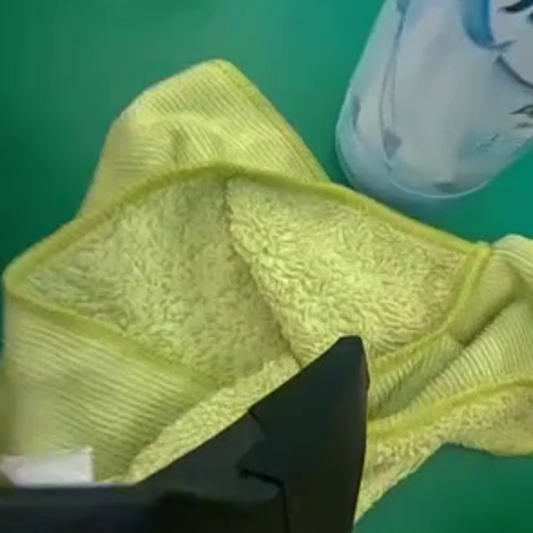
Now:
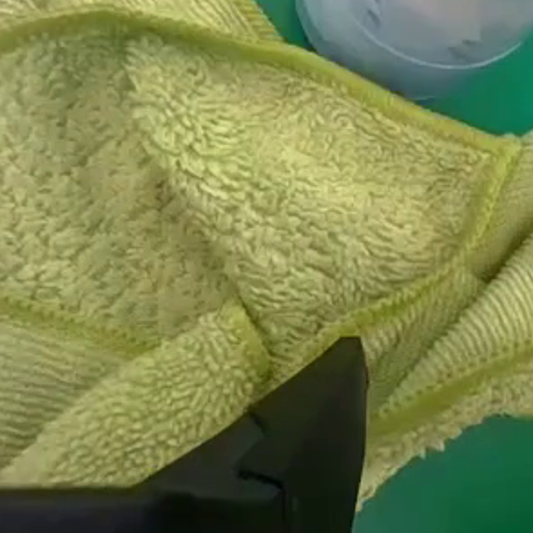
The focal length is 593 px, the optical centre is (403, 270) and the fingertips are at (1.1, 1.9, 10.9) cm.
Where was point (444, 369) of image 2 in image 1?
[431, 402]
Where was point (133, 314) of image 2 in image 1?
[216, 362]
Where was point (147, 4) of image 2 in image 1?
[242, 157]
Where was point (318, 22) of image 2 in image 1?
[352, 167]
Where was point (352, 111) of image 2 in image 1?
[372, 225]
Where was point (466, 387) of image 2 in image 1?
[445, 412]
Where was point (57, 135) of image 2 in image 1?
[178, 240]
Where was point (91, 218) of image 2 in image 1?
[194, 295]
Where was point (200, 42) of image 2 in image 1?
[274, 182]
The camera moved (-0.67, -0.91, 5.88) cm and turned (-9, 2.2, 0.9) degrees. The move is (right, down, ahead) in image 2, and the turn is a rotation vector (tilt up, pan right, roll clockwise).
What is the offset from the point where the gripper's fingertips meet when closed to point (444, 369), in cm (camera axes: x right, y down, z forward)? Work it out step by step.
Same point in image 1: (431, 402)
Lens distortion: small
Corrected for the turn = (431, 402) rotated by (9, -2.2, -0.9) degrees = (409, 306)
Disparity in y = 306 - 369 = -63 px
Pixels from centre = 306 - 270 = 36 px
Depth = (focal length * move down - pixels from centre * move ahead) / disparity = (593 * (-0.91) - 36 * 5.88) / (-63) = (-539.63 - 211.68) / (-63) = -751.31 / (-63) = 11.9 cm
Right of the camera = (x - centre x) * depth / focal length = (444 - 403) * 11.9 / 593 = 0.8 cm
Down from the camera = (y - centre y) * depth / focal length = (369 - 270) * 11.9 / 593 = 2.0 cm
From the fingertips = (right, down, depth) - fingertips = (0.8, 2.0, 11.9) - (1.1, 1.9, 10.9) = (-0.3, 0.1, 1.0) cm
Is that point where the fingertips would close? maybe
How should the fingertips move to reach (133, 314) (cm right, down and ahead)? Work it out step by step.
Same point in image 1: (216, 362)
Lens distortion: small
Corrected for the turn = (216, 362) rotated by (9, -2.2, -0.9) degrees = (194, 272)
Disparity in x = 194 - 133 = 61 px
Pixels from centre = 194 - 403 = -209 px
Depth = (focal length * move right - pixels from centre * move ahead) / disparity = (593 * (-0.67) - (-209) * 5.88) / 61 = (-397.31 - (-1228.92)) / 61 = 831.61 / 61 = 13.6 cm
Right of the camera = (x - centre x) * depth / focal length = (133 - 403) * 13.6 / 593 = -6.2 cm
Down from the camera = (y - centre y) * depth / focal length = (314 - 270) * 13.6 / 593 = 1.0 cm
From the fingertips = (right, down, depth) - fingertips = (-6.2, 1.0, 13.6) - (1.1, 1.9, 10.9) = (-7.3, -0.9, 2.7) cm
Is that point where the fingertips would close? no
